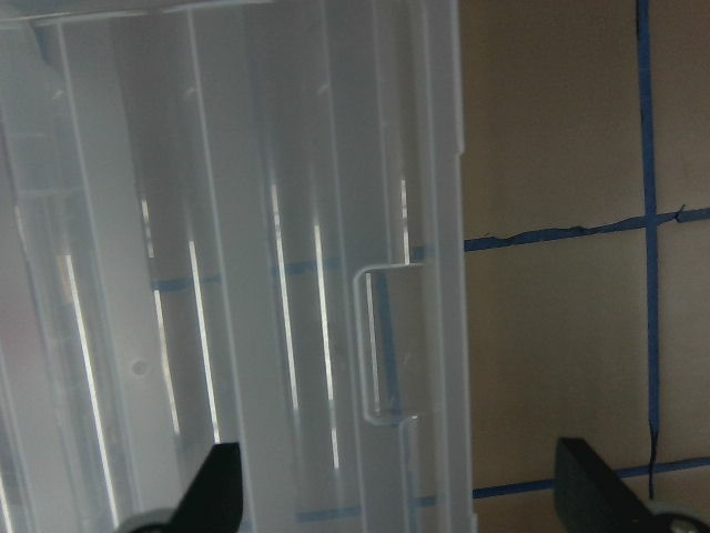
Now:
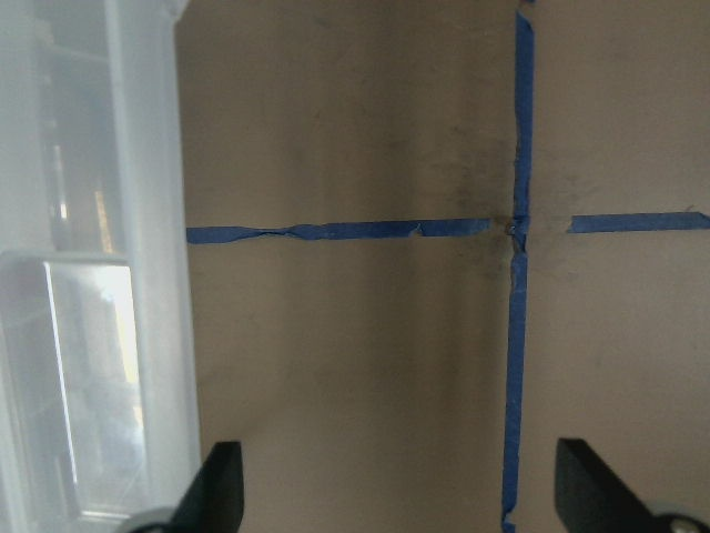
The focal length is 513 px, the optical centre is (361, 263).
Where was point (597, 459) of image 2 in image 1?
on the gripper
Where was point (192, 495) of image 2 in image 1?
on the gripper
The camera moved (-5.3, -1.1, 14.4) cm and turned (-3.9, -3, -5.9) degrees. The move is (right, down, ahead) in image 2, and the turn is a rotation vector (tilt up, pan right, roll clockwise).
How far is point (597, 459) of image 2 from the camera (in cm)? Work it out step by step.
Same point in image 1: it moves with the camera, so can't triangulate
Depth by eye ≈ 13.1 cm
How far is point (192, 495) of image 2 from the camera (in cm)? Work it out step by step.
Same point in image 1: it moves with the camera, so can't triangulate
Depth by eye ≈ 11.6 cm
